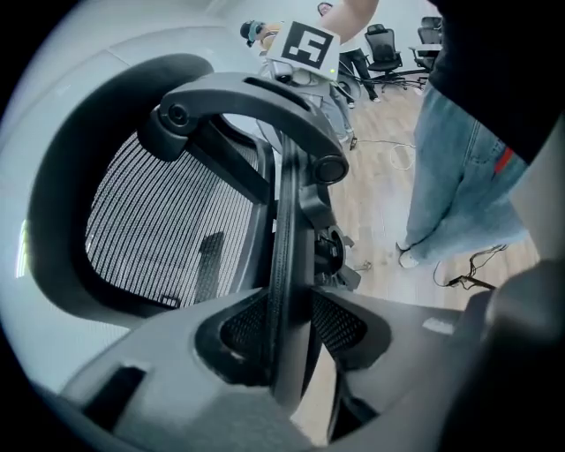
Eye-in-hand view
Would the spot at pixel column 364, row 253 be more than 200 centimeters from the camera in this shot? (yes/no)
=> no
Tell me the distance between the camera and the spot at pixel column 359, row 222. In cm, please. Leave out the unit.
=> 98.8
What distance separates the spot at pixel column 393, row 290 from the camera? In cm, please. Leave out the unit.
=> 69.2
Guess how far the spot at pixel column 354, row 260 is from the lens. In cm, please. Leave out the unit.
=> 91.9
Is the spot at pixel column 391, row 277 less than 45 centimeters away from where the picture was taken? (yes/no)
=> no
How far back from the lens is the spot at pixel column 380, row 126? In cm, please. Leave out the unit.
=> 119.9
